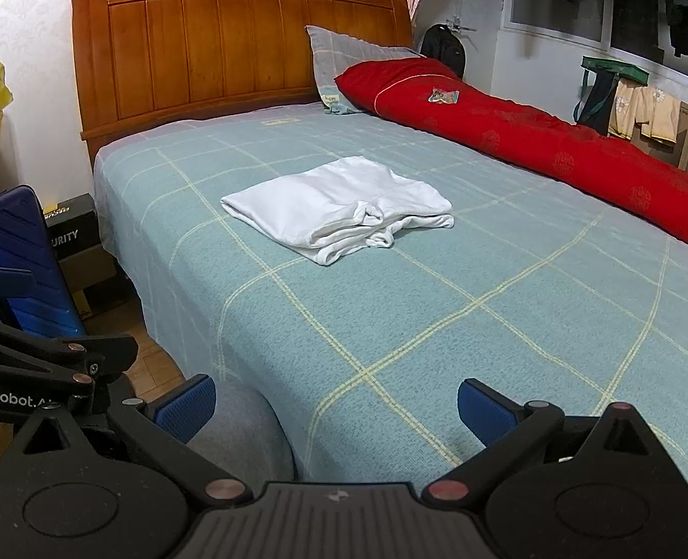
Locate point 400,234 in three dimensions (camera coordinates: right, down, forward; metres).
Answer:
(0.069, -0.056, 0.464)

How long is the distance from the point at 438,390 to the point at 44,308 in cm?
90.7

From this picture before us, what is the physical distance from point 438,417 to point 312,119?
0.994 metres

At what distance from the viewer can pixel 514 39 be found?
2034 millimetres

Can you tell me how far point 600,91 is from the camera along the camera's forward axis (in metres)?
1.383

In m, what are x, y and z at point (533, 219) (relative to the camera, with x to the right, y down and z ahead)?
(0.297, -0.096, 0.539)

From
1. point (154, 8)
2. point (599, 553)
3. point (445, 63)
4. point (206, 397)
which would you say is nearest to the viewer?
point (599, 553)

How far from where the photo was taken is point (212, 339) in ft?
1.299

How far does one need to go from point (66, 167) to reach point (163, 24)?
541 millimetres

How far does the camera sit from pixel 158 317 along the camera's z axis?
2.085 feet

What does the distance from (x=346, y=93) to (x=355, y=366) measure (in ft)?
3.750

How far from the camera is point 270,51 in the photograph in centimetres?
114.1

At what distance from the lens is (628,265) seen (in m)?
0.443

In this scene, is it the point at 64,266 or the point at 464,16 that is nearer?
the point at 64,266

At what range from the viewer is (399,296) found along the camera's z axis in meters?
0.355

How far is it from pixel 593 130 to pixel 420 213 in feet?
2.850

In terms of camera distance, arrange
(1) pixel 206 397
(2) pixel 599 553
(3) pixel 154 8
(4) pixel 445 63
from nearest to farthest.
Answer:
(2) pixel 599 553, (1) pixel 206 397, (3) pixel 154 8, (4) pixel 445 63

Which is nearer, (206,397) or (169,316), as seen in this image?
(206,397)

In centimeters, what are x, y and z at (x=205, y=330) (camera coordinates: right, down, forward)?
(-15.9, 5.8, 41.3)

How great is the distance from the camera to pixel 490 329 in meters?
0.320

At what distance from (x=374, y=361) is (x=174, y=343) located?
435 millimetres

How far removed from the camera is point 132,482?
51 millimetres

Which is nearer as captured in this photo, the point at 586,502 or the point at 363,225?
the point at 586,502
